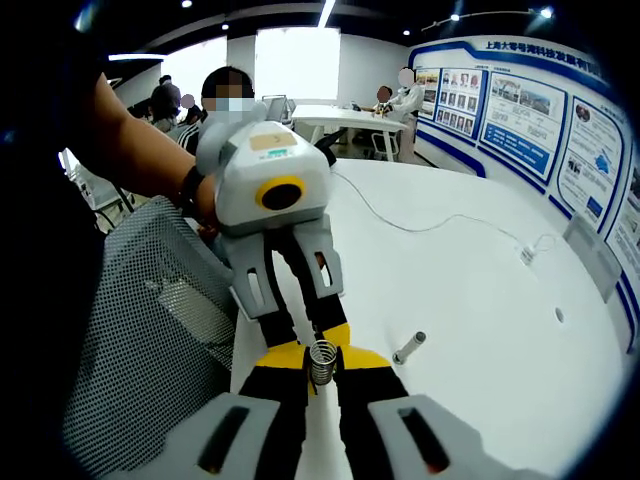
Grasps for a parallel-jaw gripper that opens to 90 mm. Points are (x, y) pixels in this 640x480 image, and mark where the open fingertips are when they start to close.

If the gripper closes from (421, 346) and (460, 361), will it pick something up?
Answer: No

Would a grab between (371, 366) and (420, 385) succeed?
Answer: No

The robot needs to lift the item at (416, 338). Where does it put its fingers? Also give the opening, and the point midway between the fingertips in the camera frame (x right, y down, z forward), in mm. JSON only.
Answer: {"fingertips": [[392, 328], [423, 370]], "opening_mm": 57, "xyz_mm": [84, 103, 182]}

